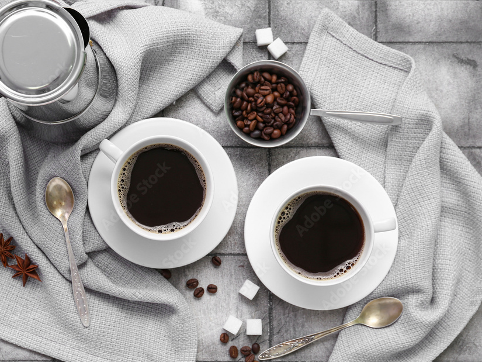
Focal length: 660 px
(1) Ignore everything else; how wide is the spoon handle @ (77, 281)? In m, please.
Solution: Edge to edge, the spoon handle @ (77, 281) spans 0.009 m.
(2) Give the true size of the spoon handle @ (77, 281) along its longest axis. In m, please.
Solution: End to end, the spoon handle @ (77, 281) spans about 0.106 m.
(3) Tell me the actual length of the spoon bowl @ (380, 312). In m, please.
Solution: The length of the spoon bowl @ (380, 312) is about 0.049 m.
(4) Estimate the spoon bowl @ (380, 312)'s real width, not how big it looks in the image. In m, please.
Solution: A grasp on the spoon bowl @ (380, 312) requires a jaw opening of about 0.028 m.
(5) How far is the white saucer @ (292, 184) from me, looking through this camera? In m, please.
Solution: Seen from the camera, the white saucer @ (292, 184) lies at a depth of 0.637 m.
(6) Before the grasp: does the white coffee cup @ (366, 224) fit within a 0.06 m grip aperture? True or false?
Solution: False
(7) Width across the white saucer @ (292, 184), please. In m, please.
Solution: To fit around the white saucer @ (292, 184), the fingers should spread 0.148 m.
